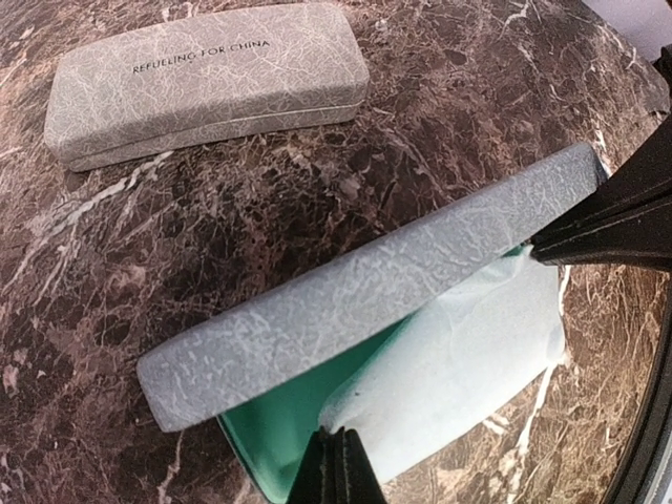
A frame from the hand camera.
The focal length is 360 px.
Q1. Estimate the distance from the camera to the surface at 380,244. (in m) Round it. Leave out the unit.
A1. 0.08

Q2. I'd like the distance from the camera to the surface at 340,89. (in m) Round it. Leave out the unit.
A2. 0.15

Q3. What's the depth of the surface at 364,85 in this frame? (in m) Round it. Leave out the unit.
A3. 0.16

Q4. The surface at 146,422 — depth? (in m) Round it. Leave out the unit.
A4. 0.13

Q5. For this image, determine the depth of the surface at 198,273. (in m) Round it. Leave out the unit.
A5. 0.15

